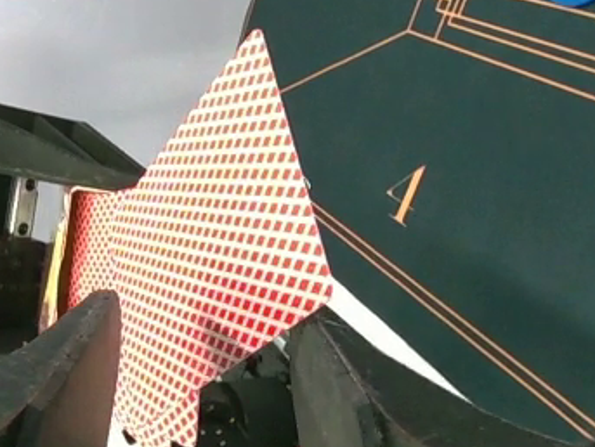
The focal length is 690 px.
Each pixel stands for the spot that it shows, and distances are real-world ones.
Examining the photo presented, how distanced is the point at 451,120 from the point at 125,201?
0.31 metres

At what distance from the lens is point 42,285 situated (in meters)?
0.27

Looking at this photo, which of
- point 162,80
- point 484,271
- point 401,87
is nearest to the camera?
point 484,271

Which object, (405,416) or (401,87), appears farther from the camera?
(401,87)

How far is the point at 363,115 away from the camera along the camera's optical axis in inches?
20.66

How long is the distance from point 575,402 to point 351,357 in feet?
1.04

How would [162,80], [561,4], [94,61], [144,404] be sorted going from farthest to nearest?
[162,80]
[94,61]
[561,4]
[144,404]

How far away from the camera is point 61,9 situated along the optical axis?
1.989 ft

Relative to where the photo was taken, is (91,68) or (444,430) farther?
(91,68)

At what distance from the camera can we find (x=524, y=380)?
0.41 m

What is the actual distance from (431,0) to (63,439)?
0.44 m

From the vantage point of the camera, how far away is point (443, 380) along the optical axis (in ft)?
1.48

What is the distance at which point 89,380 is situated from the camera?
0.11 metres

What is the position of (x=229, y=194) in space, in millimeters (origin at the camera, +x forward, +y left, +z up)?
(151, 15, 6)

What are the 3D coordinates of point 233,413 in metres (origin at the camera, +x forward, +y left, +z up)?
(0.485, 0.046, -0.135)

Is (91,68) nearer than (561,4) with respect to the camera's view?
No

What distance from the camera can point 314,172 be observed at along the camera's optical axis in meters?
0.57

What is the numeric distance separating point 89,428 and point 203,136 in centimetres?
7.5

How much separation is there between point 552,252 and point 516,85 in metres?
0.10

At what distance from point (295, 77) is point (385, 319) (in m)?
0.23

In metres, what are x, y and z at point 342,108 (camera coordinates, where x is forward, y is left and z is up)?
(0.543, -0.034, 0.090)

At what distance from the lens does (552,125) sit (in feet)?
1.32

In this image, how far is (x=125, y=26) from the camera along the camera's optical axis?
645 mm
